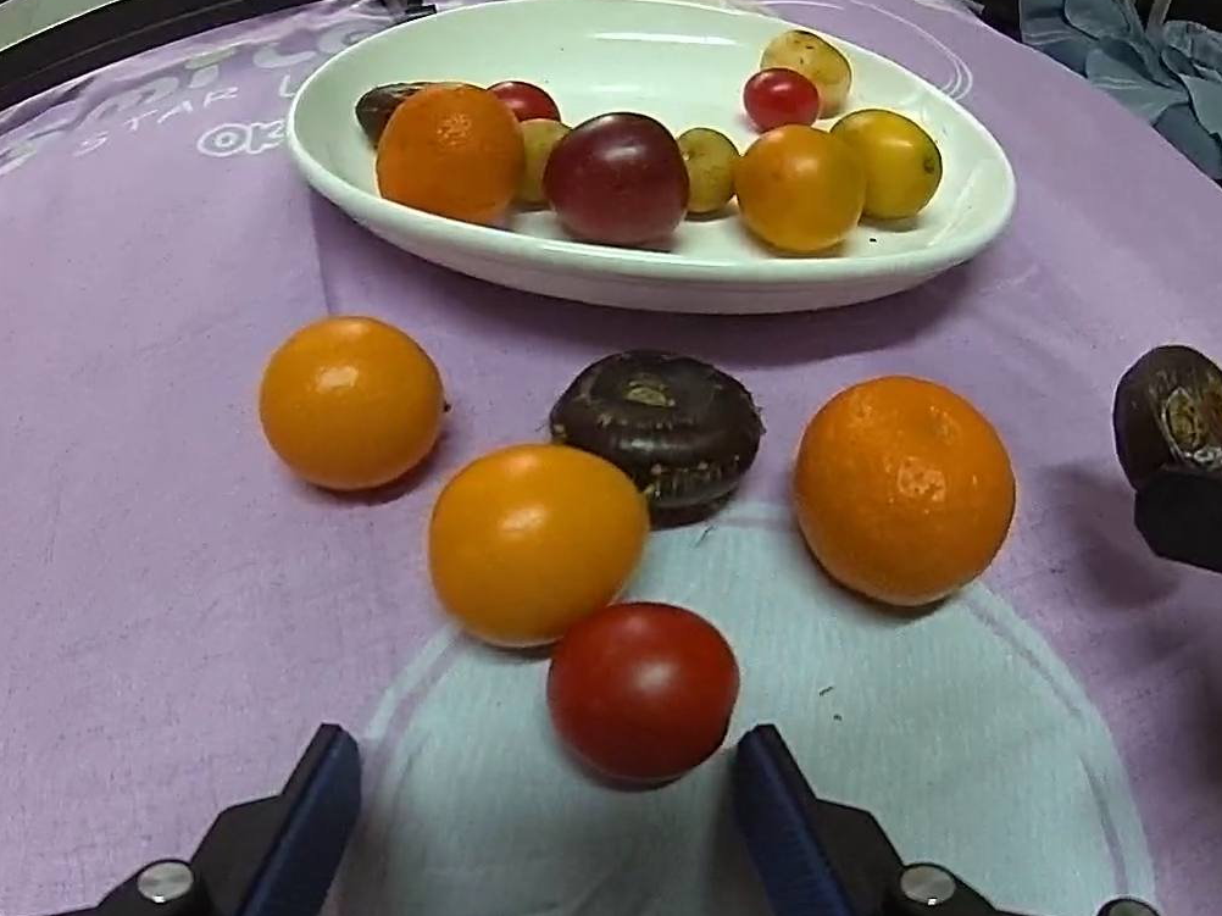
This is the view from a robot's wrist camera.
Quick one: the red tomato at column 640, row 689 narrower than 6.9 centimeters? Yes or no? yes
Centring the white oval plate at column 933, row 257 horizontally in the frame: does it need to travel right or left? left
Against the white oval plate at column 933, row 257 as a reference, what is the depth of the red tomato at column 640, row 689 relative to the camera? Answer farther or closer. closer
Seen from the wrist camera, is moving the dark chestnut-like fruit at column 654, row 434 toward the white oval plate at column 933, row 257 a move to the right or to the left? right
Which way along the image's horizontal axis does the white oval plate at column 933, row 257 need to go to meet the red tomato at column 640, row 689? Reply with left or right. left
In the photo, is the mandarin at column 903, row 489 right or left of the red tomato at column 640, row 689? right
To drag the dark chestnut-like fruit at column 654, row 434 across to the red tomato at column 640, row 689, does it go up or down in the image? down
